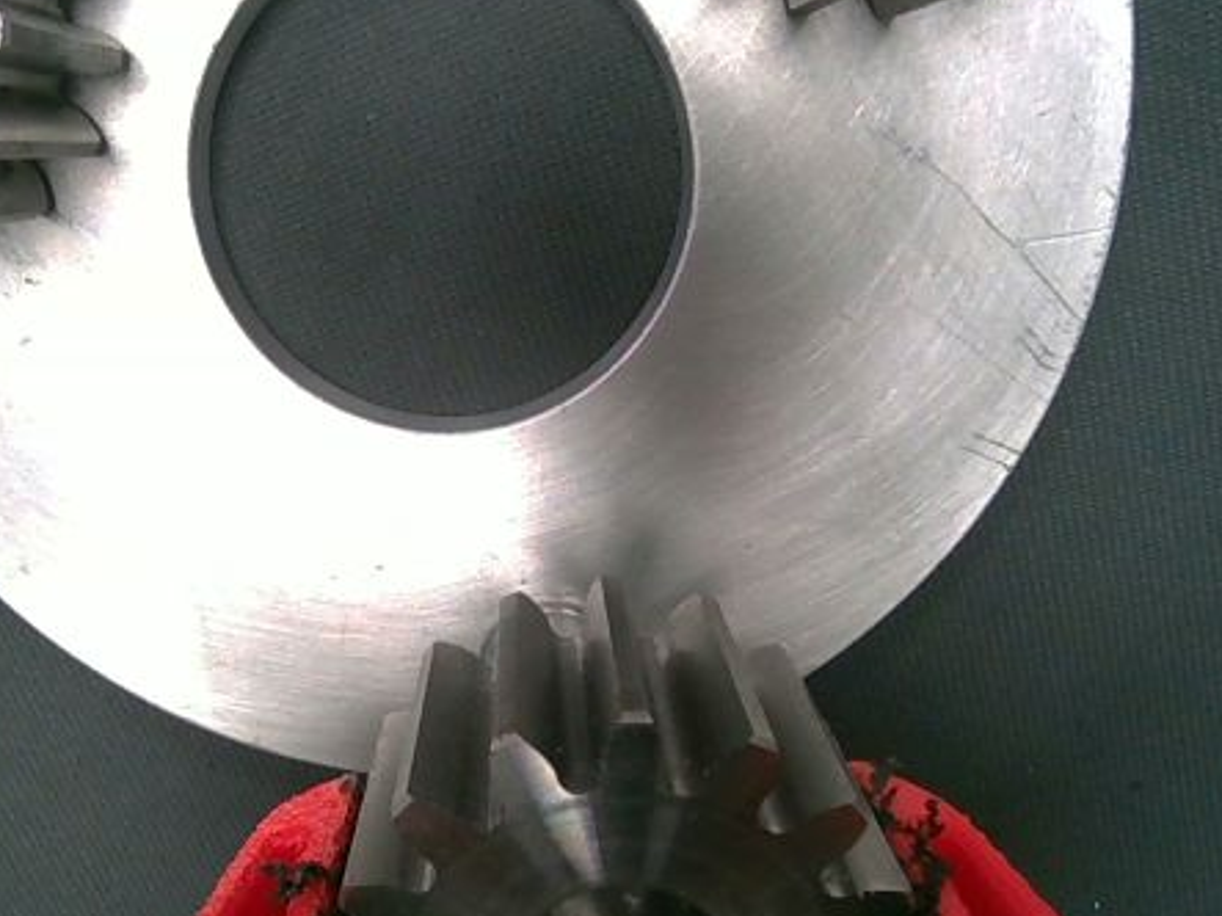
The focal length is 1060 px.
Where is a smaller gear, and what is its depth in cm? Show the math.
Pixel: (624, 881)
Edges: (355, 846), (906, 913)
Size in the image = sqrt((906 - 355)^2 + (913 - 846)^2) = 555 px
True size ≈ 4.1 cm
Depth = focal length * true size / size in the image = 1060 * 4.1 / 555 = 7.8 cm
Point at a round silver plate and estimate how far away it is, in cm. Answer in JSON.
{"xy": [244, 550], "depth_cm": 11.9}
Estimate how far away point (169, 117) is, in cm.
10.4
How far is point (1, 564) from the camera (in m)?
0.119
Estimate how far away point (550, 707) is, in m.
0.082
